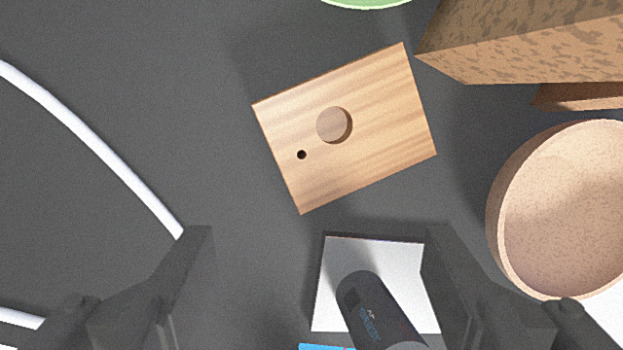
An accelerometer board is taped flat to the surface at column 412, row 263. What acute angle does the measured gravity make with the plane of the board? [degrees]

90

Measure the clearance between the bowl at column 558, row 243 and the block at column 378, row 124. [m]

0.042

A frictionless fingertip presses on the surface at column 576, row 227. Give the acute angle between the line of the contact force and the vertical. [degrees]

31

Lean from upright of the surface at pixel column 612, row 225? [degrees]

39

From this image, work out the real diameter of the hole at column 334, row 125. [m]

0.019

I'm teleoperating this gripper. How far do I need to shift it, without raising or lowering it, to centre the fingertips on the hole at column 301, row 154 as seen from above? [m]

0.017

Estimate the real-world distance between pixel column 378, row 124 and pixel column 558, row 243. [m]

0.163

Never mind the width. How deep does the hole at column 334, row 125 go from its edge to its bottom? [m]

0.012

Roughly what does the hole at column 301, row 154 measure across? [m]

0.005

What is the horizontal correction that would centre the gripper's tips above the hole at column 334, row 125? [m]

0.038

